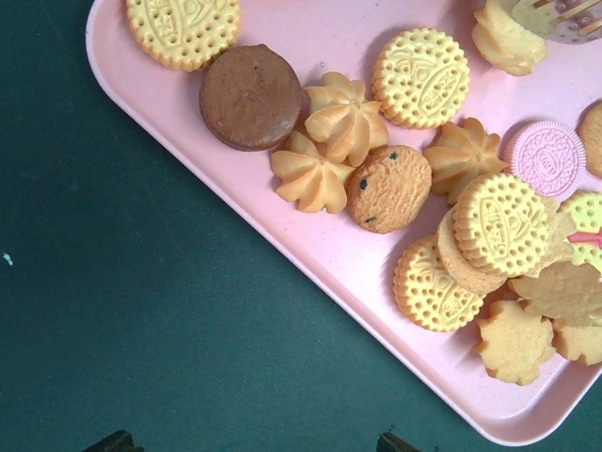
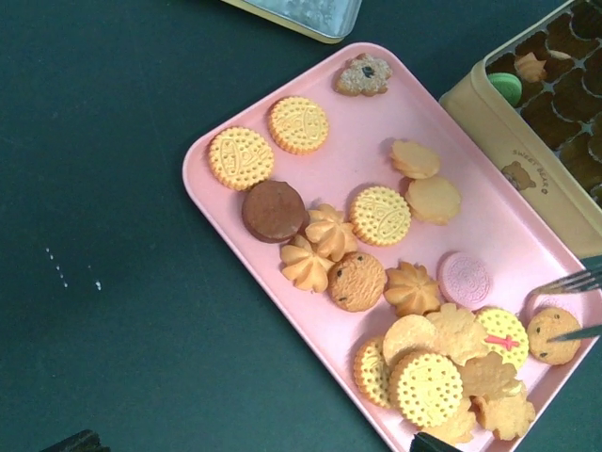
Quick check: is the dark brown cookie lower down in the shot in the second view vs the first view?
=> yes
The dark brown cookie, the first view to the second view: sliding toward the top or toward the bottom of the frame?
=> toward the bottom
